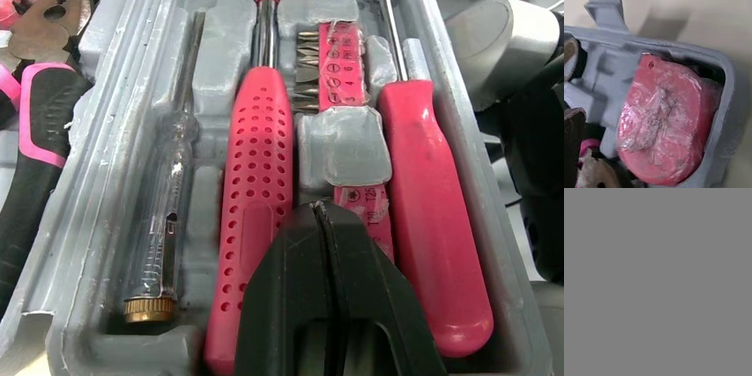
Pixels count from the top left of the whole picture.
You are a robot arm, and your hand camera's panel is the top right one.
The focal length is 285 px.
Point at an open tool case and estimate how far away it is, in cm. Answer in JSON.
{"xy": [731, 100], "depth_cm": 11.0}
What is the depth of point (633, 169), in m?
0.139
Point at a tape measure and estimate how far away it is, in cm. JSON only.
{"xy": [664, 115], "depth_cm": 13.2}
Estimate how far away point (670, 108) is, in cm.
12.9
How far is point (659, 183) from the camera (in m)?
0.127
